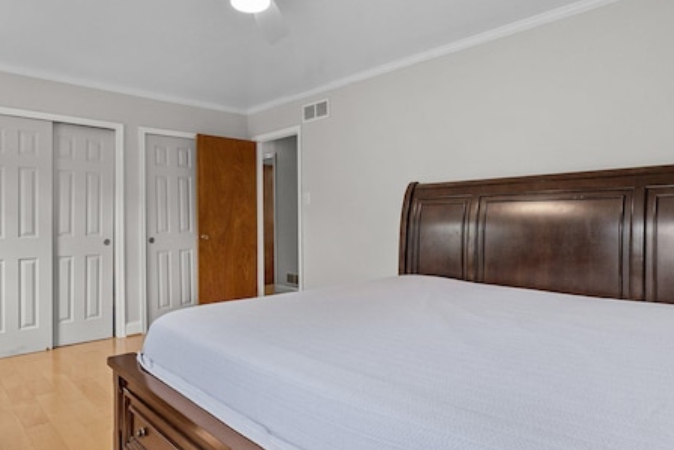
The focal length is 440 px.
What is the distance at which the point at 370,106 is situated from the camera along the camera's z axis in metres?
3.80

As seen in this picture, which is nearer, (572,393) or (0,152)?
(572,393)

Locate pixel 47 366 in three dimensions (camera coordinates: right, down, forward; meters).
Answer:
(-2.21, 1.08, 3.20)

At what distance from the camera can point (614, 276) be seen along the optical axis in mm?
2399

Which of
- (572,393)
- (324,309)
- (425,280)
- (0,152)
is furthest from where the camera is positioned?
(0,152)

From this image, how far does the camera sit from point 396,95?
362 cm

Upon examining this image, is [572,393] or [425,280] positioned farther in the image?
[425,280]

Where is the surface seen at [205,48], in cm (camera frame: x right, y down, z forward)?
(-100, -133, 328)

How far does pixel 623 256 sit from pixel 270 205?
487cm

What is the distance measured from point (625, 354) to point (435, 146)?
2.25 metres

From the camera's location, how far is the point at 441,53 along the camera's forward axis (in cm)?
334

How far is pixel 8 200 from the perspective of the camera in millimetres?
3405

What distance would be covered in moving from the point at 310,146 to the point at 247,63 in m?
1.00

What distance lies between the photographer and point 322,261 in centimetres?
417

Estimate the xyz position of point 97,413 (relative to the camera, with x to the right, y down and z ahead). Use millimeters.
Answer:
(-1388, 1083, 2438)

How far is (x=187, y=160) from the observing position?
4561 mm

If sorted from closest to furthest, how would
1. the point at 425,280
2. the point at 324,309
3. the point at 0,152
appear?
the point at 324,309 < the point at 425,280 < the point at 0,152

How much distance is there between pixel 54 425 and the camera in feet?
7.49

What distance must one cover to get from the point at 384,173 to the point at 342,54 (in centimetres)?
99

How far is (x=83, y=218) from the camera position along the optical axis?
385cm

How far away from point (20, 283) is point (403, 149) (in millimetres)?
3334

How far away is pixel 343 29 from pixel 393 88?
30.5 inches

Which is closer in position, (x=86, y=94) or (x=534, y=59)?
(x=534, y=59)
